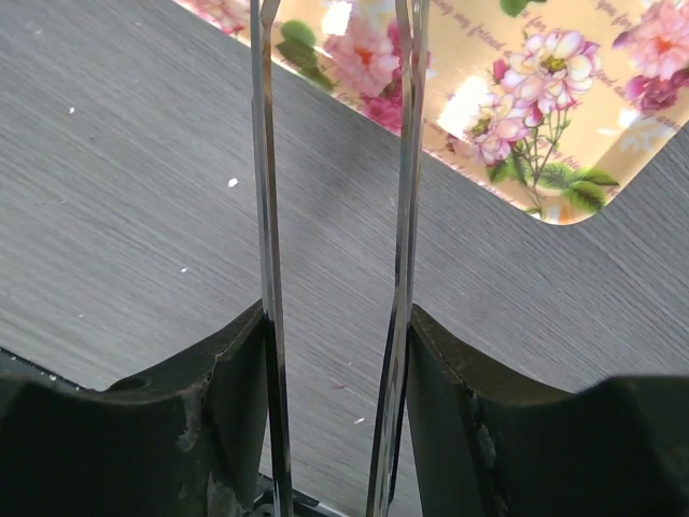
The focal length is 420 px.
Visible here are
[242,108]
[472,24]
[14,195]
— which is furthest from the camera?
[14,195]

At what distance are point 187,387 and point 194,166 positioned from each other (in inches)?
6.32

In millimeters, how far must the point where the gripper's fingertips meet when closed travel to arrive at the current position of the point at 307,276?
92

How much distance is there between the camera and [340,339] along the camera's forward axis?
261mm

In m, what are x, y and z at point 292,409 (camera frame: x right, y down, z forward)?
(-0.037, 0.105, 0.292)

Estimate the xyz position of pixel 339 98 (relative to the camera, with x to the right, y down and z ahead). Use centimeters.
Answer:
(-0.3, -6.7, 17.6)

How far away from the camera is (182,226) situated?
0.225 m

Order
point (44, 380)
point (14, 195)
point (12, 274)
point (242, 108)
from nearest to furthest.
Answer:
point (242, 108) → point (14, 195) → point (12, 274) → point (44, 380)

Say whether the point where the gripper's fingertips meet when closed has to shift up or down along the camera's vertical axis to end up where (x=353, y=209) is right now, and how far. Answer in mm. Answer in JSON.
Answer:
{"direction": "up", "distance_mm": 43}

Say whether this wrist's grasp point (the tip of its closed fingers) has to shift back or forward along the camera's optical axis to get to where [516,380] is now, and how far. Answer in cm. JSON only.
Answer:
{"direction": "back", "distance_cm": 7.2}

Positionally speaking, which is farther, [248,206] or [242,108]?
[248,206]

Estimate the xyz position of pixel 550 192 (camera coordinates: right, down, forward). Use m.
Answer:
(0.102, -0.033, 0.209)

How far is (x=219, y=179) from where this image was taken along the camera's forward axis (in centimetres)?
21.2

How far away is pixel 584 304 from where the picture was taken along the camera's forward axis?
245mm

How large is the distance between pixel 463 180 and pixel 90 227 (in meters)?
0.198

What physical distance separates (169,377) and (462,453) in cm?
5.4

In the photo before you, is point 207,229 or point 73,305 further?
point 73,305

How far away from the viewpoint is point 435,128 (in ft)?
0.636

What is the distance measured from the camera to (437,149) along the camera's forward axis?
0.619 feet

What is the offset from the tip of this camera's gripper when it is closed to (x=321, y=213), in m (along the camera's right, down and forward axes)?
(-0.010, -0.041, 0.071)

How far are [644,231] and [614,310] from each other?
0.052 m

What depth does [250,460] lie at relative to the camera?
10.7 cm

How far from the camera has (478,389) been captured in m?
0.070

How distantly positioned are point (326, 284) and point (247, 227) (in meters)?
0.055

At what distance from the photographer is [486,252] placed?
0.753 feet

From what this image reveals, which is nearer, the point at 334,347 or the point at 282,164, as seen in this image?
the point at 282,164

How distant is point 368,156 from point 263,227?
66mm
